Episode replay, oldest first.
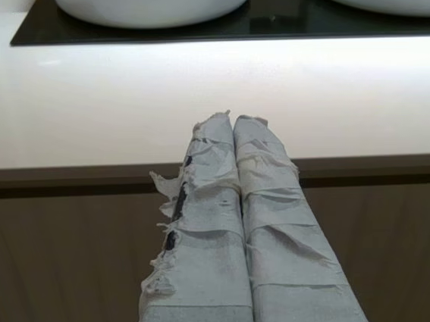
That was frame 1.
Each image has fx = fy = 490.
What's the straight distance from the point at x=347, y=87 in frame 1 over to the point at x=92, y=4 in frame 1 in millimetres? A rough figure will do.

362 mm

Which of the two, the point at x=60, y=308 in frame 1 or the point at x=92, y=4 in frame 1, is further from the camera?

the point at x=92, y=4 in frame 1

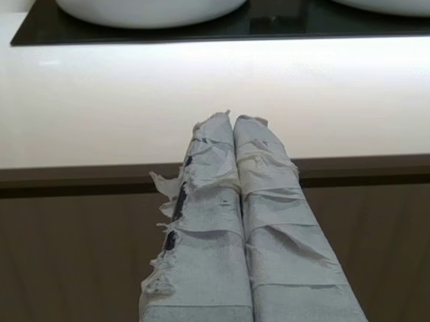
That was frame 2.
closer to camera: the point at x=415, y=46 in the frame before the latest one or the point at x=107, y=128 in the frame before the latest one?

the point at x=107, y=128 in the frame before the latest one

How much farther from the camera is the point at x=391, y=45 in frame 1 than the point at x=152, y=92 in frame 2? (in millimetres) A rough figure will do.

108 mm

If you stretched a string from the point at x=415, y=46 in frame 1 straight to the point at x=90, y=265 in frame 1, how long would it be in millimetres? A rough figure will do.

500 mm

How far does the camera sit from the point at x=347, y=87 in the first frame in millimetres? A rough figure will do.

588 mm

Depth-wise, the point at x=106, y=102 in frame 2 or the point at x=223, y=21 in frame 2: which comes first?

the point at x=106, y=102 in frame 2

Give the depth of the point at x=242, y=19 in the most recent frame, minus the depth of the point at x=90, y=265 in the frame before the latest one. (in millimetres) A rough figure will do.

212 mm

